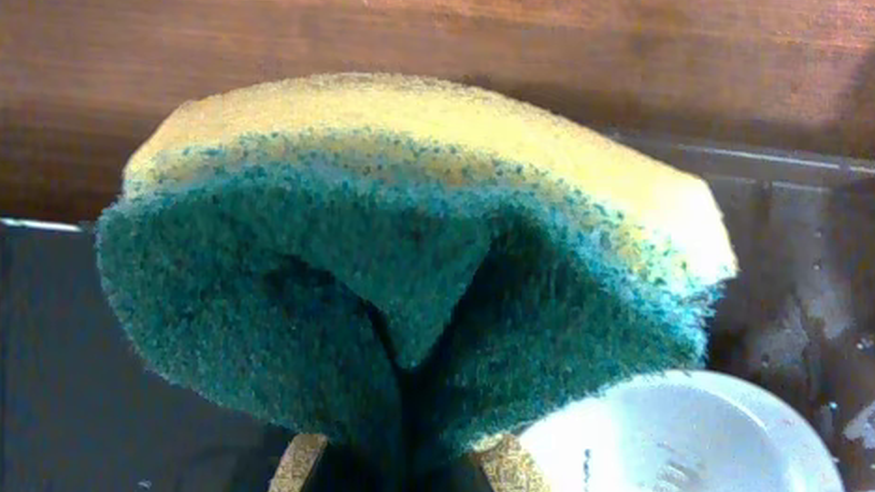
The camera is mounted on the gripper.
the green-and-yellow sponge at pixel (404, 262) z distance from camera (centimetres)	6.6
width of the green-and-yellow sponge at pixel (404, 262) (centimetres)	5.6
